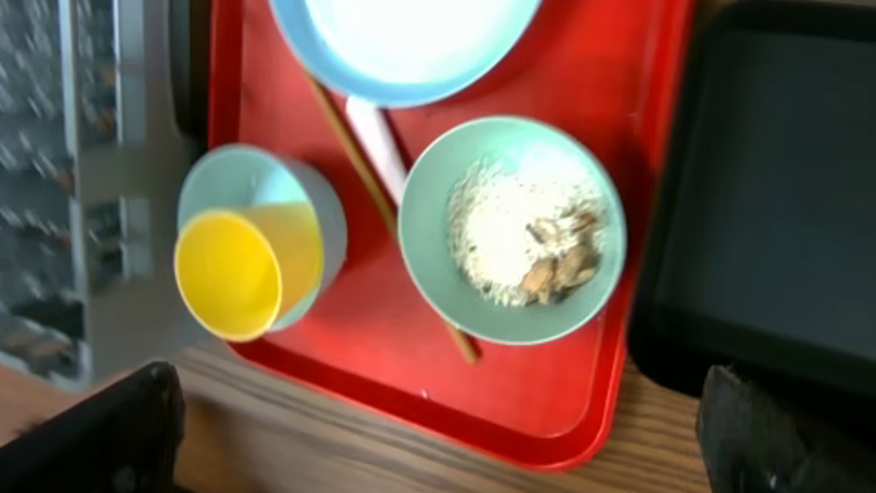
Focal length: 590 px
[request] How far off is the red serving tray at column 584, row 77 from whoever took this picture?
[reply] 32.2 centimeters.
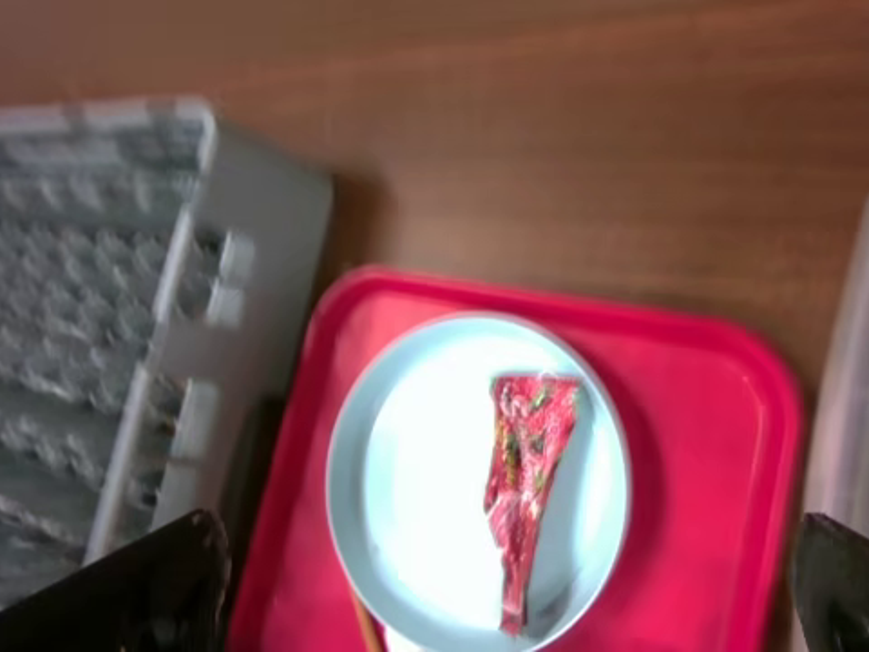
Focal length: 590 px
[request] How far off is the round plate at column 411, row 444 from whoever took this picture?
[reply] 35.6 centimeters.
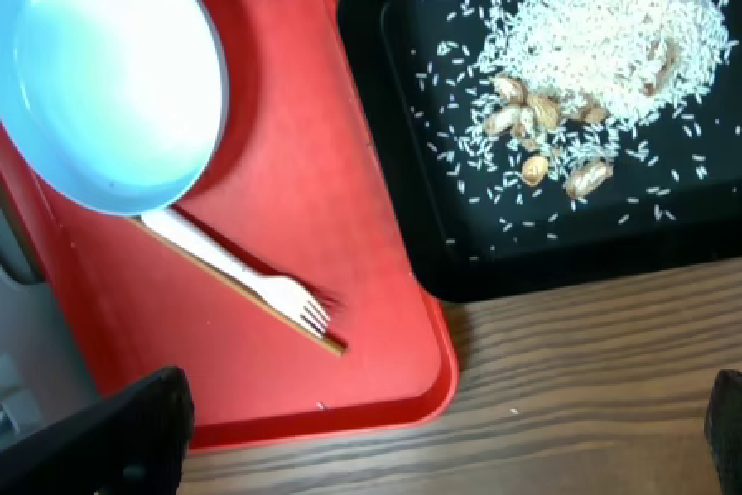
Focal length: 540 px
[request] How far off is the round plate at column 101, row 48 from whoever took this picture?
[reply] 35.6 centimeters.
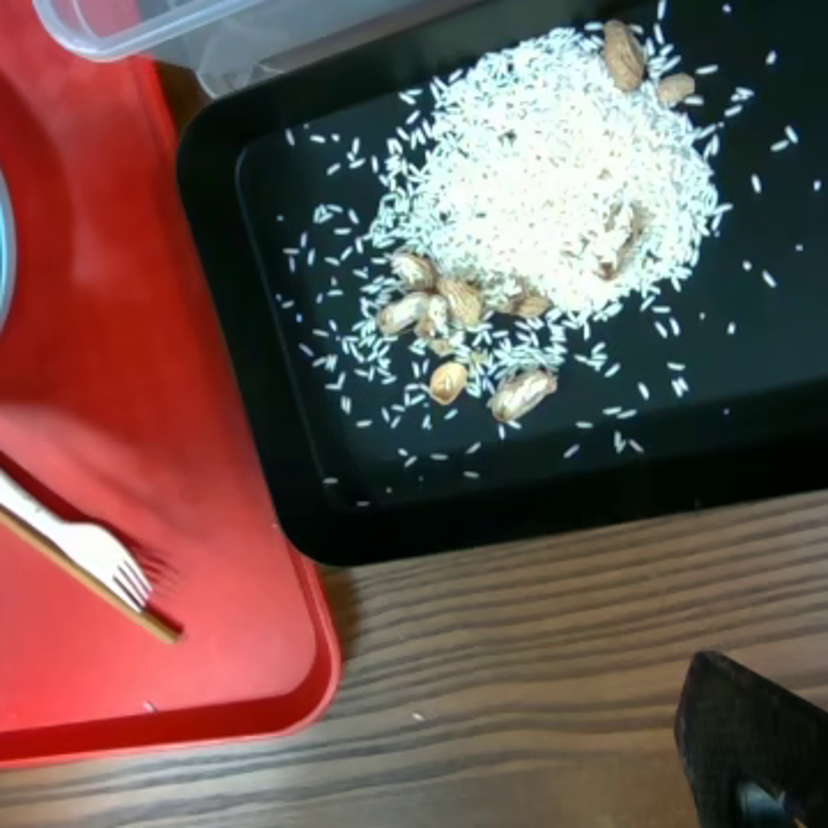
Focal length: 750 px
[request] How far off is the red serving tray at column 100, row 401 from whoever took this picture?
[reply] 35.6 centimeters.
